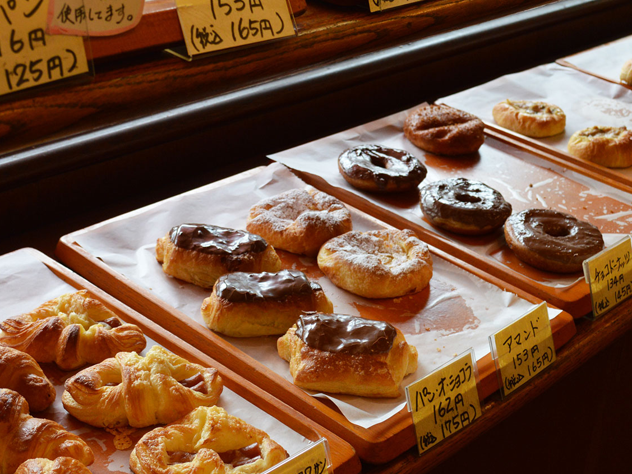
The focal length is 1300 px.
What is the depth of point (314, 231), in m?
1.08
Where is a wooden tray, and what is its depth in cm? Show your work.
Location: (245, 363)
Edge pixels: (61, 238), (492, 390)
Apparent span = sqrt((492 - 61)**2 + (390 - 238)**2) = 457 px
Physical span ~ 33.4 cm
Distance from the camera = focal length * physical span / apparent span = 1300 * 33.4 / 457 = 95.0 cm
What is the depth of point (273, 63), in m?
0.80
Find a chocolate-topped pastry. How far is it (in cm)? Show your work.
Location: (347, 354)
Edge pixels: (278, 344), (417, 366)
Apparent span = sqrt((417 - 278)**2 + (366 - 344)**2) = 141 px
Physical span ~ 9.9 cm
Distance from the camera = focal length * physical span / apparent span = 1300 * 9.9 / 141 = 91.3 cm
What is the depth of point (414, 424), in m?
0.88
